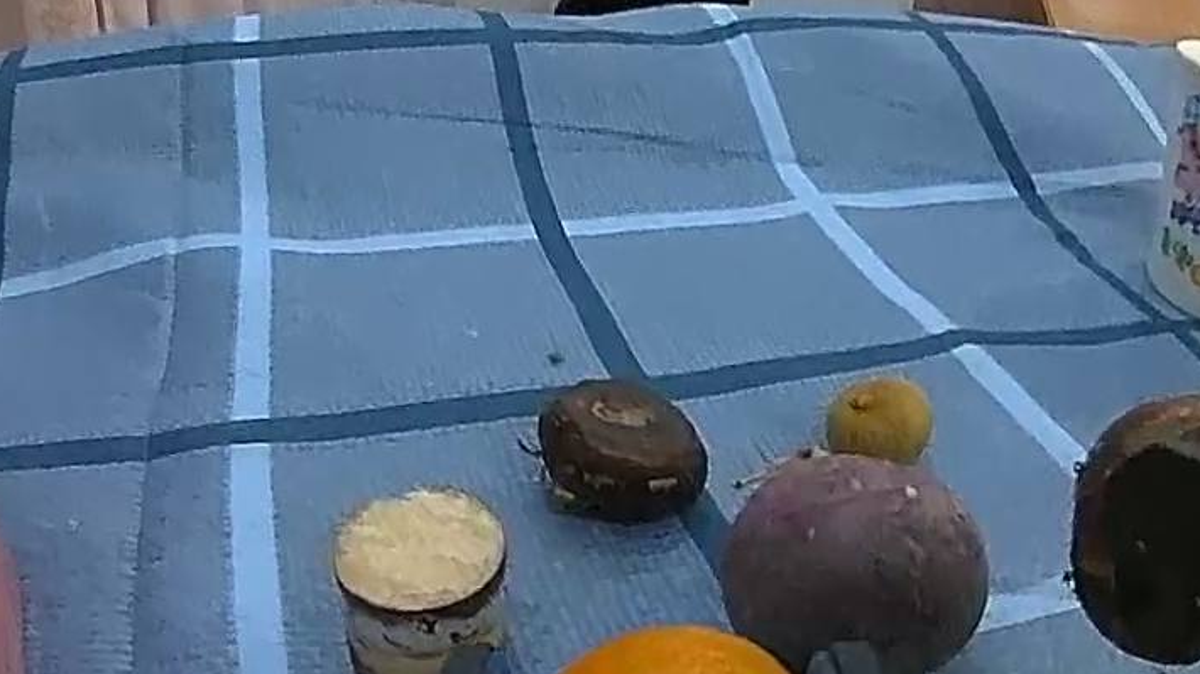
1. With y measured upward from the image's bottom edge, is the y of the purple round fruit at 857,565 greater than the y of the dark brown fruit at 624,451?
no
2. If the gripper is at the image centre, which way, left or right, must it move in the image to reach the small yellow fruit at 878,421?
right
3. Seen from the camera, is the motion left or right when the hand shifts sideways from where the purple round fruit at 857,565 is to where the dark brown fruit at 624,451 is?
left
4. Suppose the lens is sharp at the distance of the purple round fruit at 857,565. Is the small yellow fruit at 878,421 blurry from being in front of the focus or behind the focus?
behind the focus
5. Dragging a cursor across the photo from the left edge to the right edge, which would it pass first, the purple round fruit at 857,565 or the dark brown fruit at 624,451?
the dark brown fruit
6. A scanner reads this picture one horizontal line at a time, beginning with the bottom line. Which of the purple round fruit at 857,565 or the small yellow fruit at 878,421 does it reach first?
the purple round fruit
